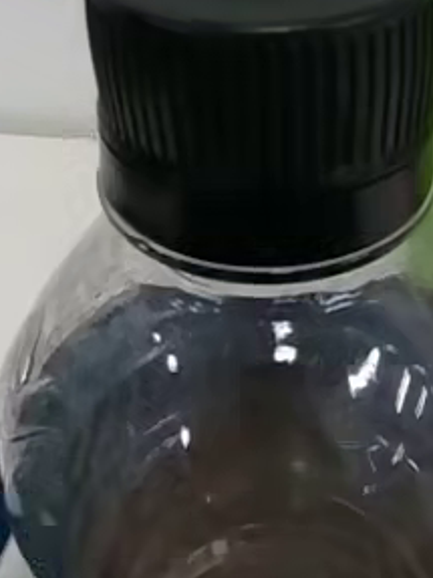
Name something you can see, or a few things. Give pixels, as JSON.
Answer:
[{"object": "bottle", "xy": [276, 440]}]

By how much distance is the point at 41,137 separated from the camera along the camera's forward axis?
38.6cm

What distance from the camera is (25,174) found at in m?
0.366

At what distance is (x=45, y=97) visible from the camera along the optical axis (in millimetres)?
380

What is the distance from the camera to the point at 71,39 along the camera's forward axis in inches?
13.98
